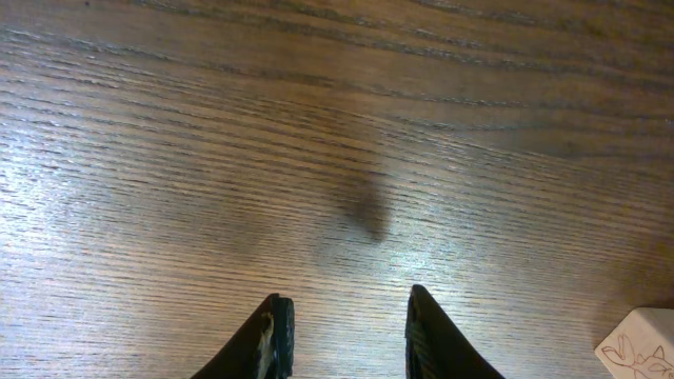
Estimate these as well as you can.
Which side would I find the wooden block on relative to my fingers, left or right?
right

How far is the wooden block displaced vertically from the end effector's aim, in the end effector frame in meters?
down by 0.045 m

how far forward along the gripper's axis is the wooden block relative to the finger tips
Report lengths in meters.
around 0.022 m

